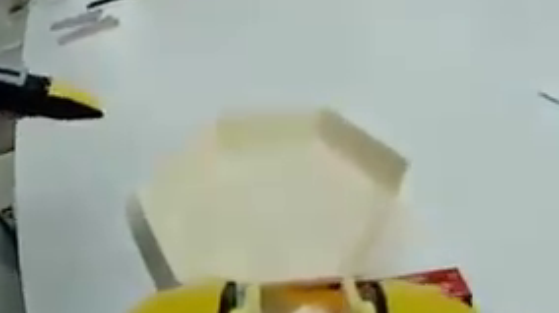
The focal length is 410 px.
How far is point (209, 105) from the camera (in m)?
0.493
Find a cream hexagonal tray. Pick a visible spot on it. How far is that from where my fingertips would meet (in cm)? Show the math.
Where the fingertips would meet: at (341, 270), depth ≈ 12.8 cm
Cream hexagonal tray: at (278, 195), depth ≈ 33.8 cm
Ahead = object depth − fingertip depth = 33.8 − 12.8 = 21.0 cm
Right of the fingertips ≈ -3.5 cm
Down from the fingertips ≈ 2.3 cm
Distance = √(ahead² + right² + down²) = √(21.0² + (-3.5)² + 2.3²) = 21.4 cm
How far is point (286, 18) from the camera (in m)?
0.752
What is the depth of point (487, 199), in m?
0.320
